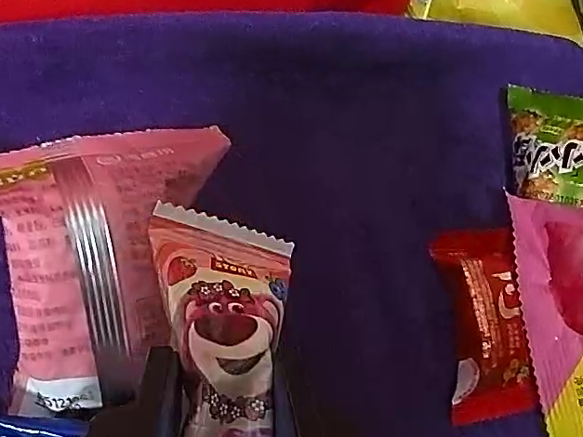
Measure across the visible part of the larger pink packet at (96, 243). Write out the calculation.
Actual size ≈ 6.5 cm
Opposite edges: (75, 136), (126, 385)
Apparent size = √((126 − 75)² + (385 − 136)²) = 254 px
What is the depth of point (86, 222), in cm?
12.8
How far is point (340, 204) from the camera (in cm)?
21.4
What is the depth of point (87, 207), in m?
0.130
